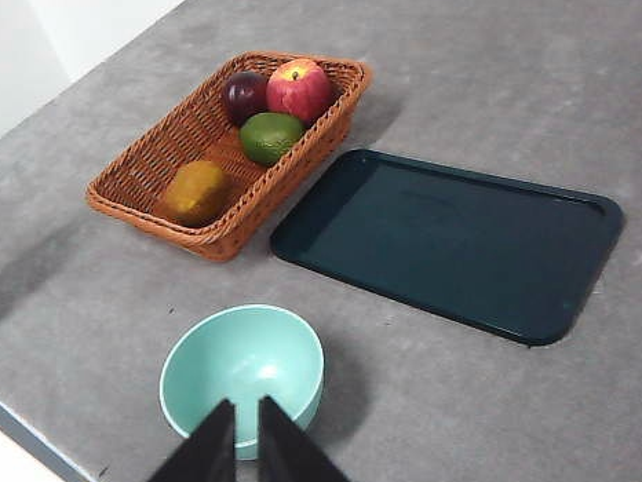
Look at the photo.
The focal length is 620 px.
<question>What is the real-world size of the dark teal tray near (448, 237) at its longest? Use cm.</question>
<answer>26.9 centimeters</answer>
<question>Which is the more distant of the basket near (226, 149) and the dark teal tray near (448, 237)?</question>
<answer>the basket</answer>
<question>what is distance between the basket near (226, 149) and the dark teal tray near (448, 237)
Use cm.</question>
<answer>28.6 centimeters</answer>
